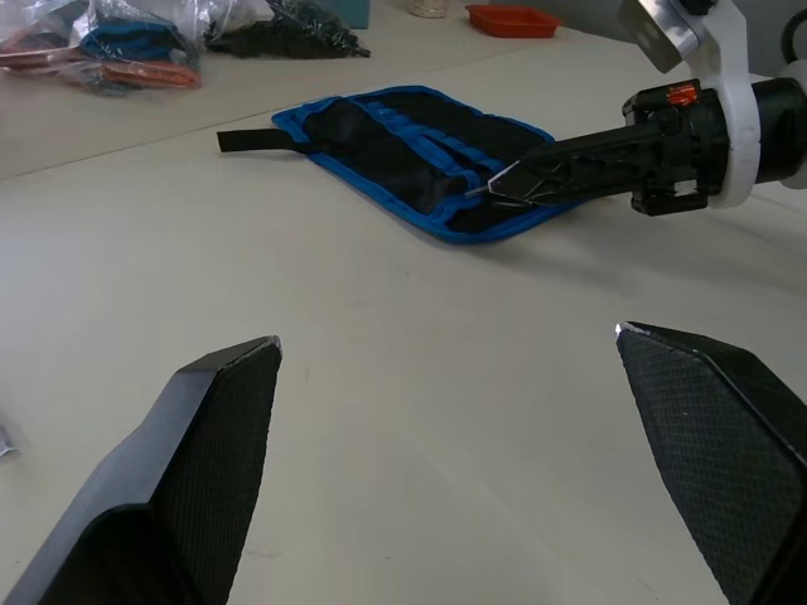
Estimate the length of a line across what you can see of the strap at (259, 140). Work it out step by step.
Real size ≈ 4.9 cm
Edge pixels: (218, 140), (294, 141)
Apparent size = √((294 − 218)² + (141 − 140)²) = 76 px
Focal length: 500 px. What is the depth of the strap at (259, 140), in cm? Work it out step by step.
Depth = focal length × real size ÷ apparent size = 500 × 4.9 ÷ 76 = 32.2 cm
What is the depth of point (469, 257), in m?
0.260
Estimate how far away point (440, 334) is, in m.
0.213
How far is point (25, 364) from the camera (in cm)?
17.8
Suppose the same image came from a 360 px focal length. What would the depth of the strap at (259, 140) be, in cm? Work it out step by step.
Depth = focal length × real size ÷ apparent size = 360 × 4.9 ÷ 76 = 23.2 cm
